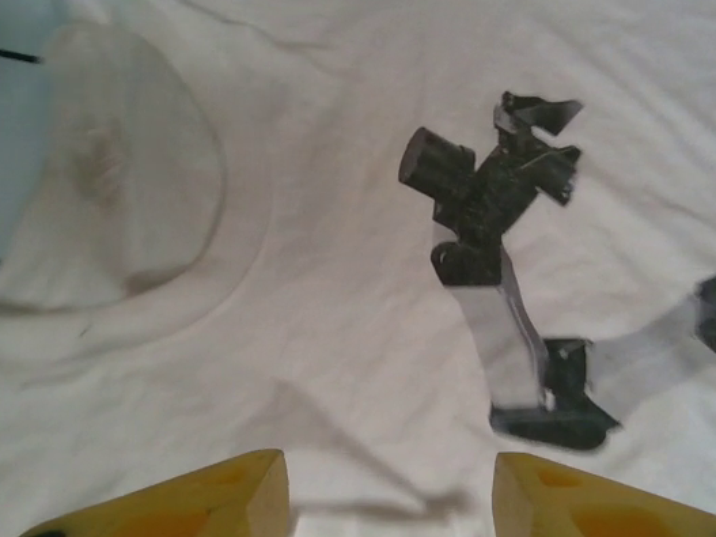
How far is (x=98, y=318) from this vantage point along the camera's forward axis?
0.238 metres

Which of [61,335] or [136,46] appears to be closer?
[61,335]

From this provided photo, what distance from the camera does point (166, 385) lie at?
237 mm

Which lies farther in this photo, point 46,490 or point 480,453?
point 480,453

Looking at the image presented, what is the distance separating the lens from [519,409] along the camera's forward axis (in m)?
0.273

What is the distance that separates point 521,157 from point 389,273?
4.29 inches

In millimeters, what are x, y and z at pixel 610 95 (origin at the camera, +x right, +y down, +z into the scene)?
(164, -112, 342)

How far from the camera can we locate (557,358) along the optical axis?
0.940 feet

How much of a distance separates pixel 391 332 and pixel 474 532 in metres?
0.104

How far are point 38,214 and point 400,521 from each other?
213mm

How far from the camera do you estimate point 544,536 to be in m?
0.066

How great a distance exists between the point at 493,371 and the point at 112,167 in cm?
21.1

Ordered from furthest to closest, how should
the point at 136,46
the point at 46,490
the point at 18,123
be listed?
the point at 136,46, the point at 18,123, the point at 46,490

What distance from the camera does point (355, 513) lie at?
24.1 cm

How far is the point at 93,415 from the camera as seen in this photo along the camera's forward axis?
22.8 centimetres

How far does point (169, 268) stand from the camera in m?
0.250

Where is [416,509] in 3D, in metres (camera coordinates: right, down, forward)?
(0.027, 0.113, 0.248)

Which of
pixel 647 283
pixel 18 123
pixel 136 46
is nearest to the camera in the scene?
pixel 18 123

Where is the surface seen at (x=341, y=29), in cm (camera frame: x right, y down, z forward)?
(-0.9, -13.4, 30.4)

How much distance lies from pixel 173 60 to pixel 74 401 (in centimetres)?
16.9

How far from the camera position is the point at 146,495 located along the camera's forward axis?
74mm

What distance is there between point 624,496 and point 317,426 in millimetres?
190

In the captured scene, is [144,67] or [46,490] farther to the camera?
[144,67]
